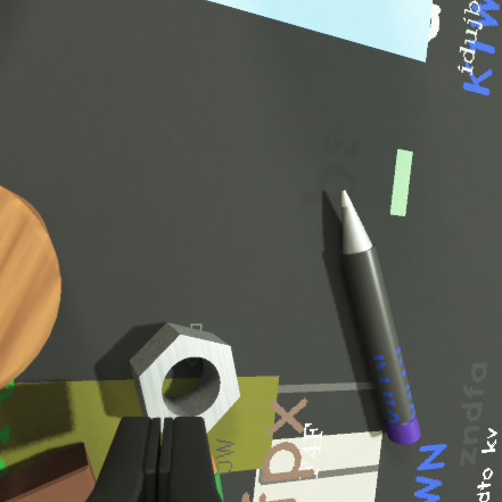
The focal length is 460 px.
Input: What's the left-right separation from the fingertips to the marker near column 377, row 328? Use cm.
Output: 8.2cm right
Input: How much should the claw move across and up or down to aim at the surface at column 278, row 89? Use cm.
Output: 4.2cm right and 10.3cm up
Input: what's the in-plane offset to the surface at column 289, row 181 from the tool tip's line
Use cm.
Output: 4.7cm right and 6.8cm up
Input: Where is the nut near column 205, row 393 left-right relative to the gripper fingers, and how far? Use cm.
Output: 1.3cm right
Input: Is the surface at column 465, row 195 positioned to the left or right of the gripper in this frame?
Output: Right
